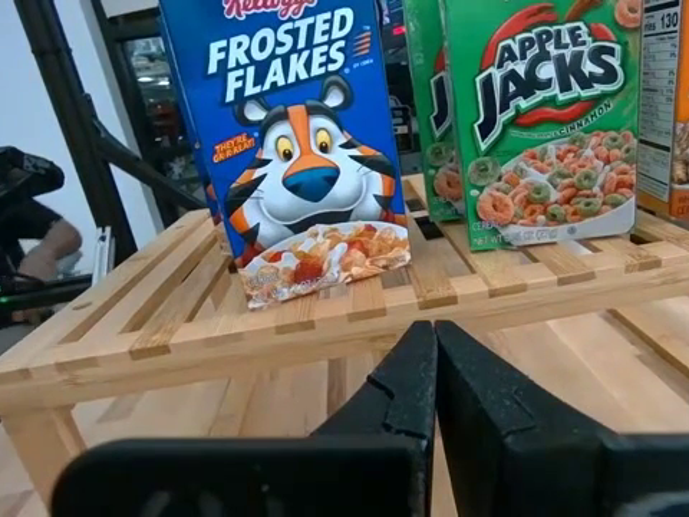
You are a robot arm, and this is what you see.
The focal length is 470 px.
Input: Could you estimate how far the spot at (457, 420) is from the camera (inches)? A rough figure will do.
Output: 3
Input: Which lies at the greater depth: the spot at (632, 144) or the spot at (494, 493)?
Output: spot at (632, 144)
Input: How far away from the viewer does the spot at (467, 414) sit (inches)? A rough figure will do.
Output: 3
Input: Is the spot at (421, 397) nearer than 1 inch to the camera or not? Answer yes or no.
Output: No.
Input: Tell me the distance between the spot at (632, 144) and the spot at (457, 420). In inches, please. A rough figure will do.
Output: 6
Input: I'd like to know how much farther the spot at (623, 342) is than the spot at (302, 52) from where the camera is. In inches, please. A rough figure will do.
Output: 9
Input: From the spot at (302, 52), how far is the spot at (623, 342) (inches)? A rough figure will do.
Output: 15
